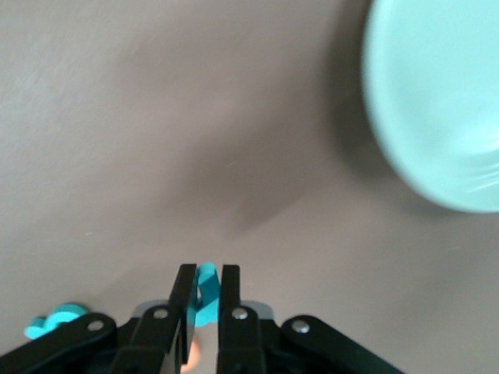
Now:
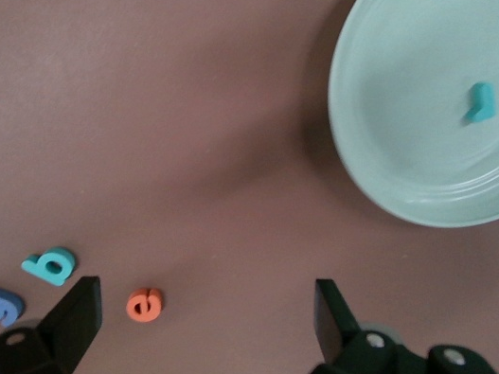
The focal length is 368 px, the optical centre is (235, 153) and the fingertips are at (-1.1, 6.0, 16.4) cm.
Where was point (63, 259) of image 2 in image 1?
[76, 318]
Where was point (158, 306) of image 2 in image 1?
[198, 351]
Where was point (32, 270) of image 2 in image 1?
[39, 335]
